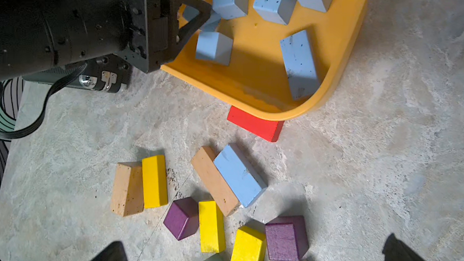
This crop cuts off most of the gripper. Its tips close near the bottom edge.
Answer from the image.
From the end effector fingertips to the red block it is 18.2 cm.
